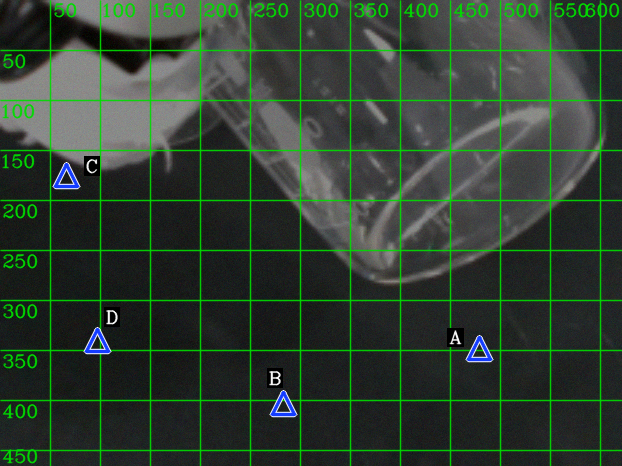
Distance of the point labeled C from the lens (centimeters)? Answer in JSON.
{"answer_cm": 24.1}
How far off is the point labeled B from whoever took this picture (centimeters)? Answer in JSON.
{"answer_cm": 22.3}
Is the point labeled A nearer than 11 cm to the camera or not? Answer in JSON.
{"answer": false}
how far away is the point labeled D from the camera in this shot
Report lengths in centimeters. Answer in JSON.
{"answer_cm": 22.4}
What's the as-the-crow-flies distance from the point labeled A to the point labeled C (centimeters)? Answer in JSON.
{"answer_cm": 17.9}
